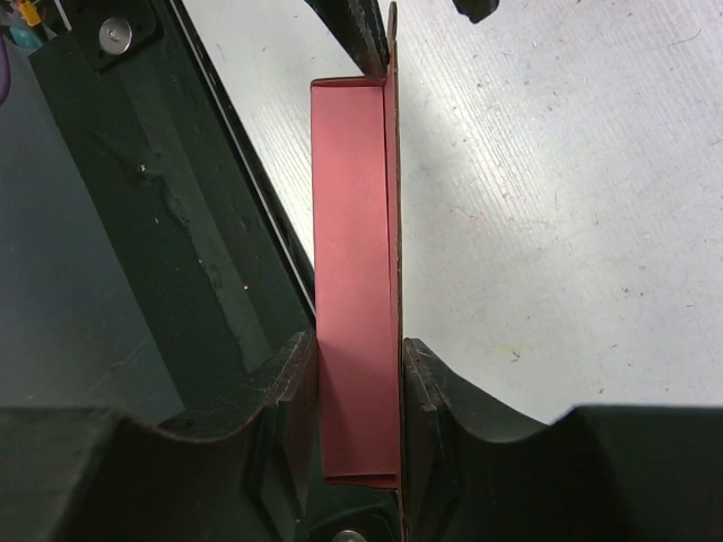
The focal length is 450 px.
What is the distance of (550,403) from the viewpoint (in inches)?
12.22

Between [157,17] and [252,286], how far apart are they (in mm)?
226

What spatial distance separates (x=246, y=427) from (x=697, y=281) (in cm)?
32.3

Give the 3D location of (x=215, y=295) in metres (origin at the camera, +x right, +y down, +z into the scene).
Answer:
(-0.115, 0.021, 0.356)

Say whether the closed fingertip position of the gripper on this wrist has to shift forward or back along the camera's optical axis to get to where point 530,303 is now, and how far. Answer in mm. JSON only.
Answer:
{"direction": "forward", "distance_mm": 160}

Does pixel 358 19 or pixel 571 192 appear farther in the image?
pixel 571 192

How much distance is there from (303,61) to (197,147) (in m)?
0.107

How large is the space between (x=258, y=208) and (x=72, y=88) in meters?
0.194

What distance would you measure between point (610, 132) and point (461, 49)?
115mm

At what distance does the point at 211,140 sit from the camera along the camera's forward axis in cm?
34.9

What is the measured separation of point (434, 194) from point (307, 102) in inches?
4.64

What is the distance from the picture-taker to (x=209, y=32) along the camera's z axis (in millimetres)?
344

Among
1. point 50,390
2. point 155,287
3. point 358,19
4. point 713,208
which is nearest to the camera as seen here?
point 358,19

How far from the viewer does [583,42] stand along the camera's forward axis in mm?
291

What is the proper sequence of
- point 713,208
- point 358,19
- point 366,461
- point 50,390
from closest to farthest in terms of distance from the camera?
1. point 358,19
2. point 366,461
3. point 713,208
4. point 50,390

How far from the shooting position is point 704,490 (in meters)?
0.028

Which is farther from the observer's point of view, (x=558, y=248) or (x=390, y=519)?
(x=390, y=519)

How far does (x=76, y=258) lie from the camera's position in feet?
1.256

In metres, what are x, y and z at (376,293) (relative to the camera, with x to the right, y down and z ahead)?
(0.005, 0.007, 0.137)

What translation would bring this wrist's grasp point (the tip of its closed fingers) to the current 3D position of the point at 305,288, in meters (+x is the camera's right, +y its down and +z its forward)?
(-0.038, -0.004, 0.192)

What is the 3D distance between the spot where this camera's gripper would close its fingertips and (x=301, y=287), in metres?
0.198

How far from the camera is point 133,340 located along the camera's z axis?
0.376 meters

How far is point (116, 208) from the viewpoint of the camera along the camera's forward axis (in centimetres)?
36.9

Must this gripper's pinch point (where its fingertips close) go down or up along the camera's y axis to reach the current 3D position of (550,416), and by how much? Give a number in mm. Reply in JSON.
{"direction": "down", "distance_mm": 84}

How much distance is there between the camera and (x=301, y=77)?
332 millimetres

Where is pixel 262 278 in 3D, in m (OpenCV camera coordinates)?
(-0.075, 0.007, 0.348)
